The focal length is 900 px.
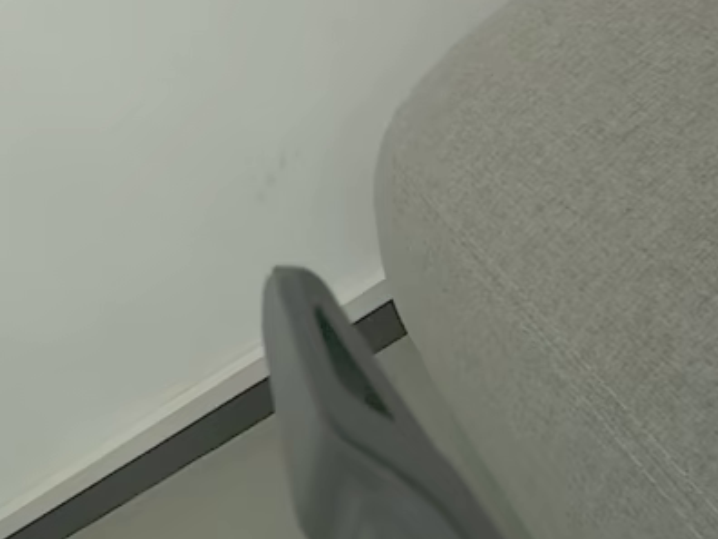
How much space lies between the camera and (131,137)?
669mm

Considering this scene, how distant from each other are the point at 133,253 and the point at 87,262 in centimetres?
3.9

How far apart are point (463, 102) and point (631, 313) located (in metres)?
0.15

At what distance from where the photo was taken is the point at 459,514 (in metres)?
0.08

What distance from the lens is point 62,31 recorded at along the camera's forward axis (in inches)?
24.07

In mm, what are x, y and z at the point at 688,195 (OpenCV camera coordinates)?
(100, -24, 315)

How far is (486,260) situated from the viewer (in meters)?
0.37

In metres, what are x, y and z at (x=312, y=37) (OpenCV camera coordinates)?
(-0.035, -0.175, 0.677)

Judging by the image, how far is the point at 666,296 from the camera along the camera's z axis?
11.88 inches

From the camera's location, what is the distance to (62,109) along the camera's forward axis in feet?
2.10

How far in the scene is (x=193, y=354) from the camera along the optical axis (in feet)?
2.59

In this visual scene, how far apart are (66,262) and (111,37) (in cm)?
19.5

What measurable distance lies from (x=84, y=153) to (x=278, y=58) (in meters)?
0.17

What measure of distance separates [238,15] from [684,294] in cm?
44.1

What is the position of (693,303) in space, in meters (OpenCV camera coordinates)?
(0.094, 0.010, 0.294)

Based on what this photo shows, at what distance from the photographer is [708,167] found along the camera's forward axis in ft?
1.03

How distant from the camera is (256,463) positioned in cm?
82.3

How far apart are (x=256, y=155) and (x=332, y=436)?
2.099 ft
